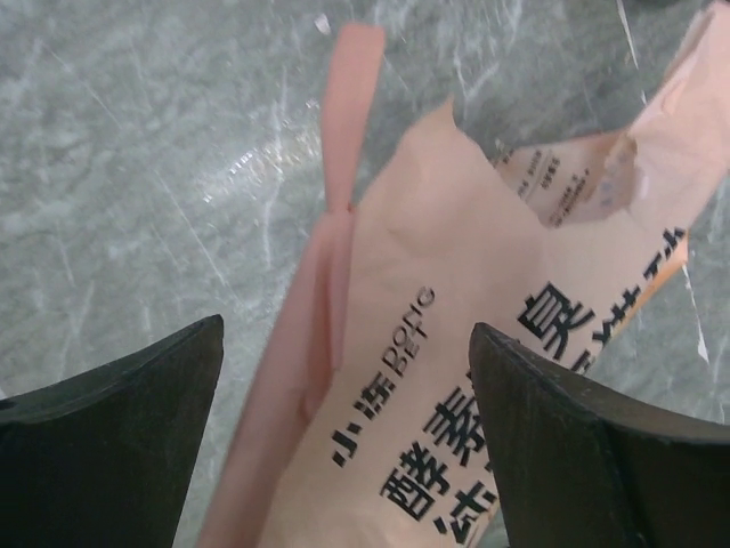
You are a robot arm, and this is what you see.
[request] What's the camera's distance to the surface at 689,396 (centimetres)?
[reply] 35.1 centimetres
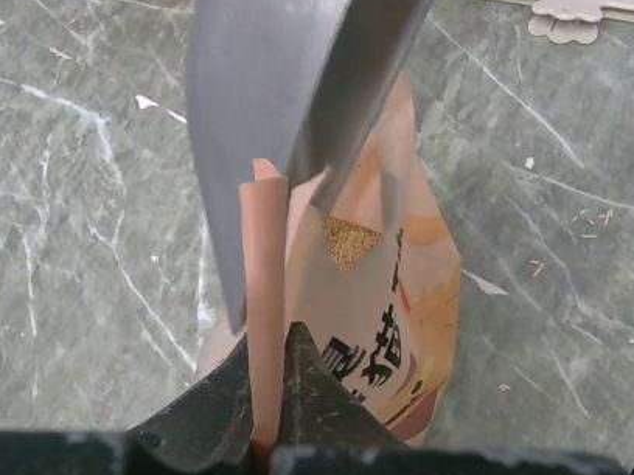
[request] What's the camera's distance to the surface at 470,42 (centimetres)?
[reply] 44.1 centimetres
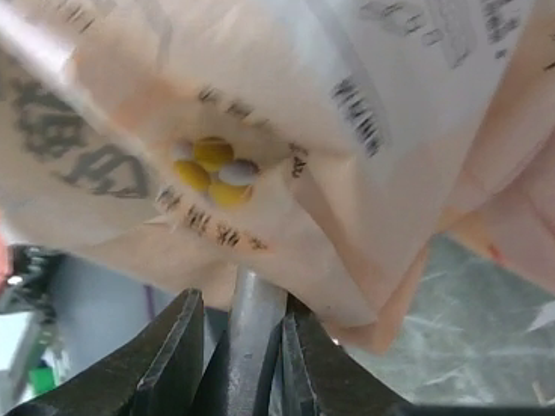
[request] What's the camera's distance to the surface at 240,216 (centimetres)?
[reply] 11.5 centimetres
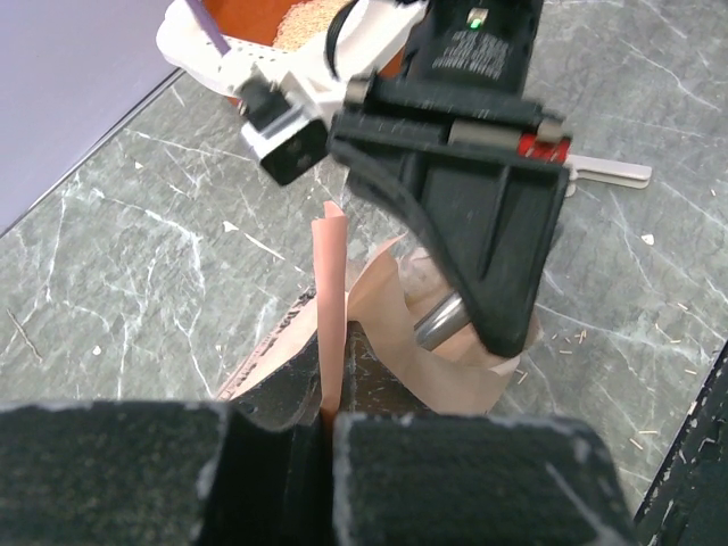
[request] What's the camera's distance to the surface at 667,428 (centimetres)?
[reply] 28.1 centimetres
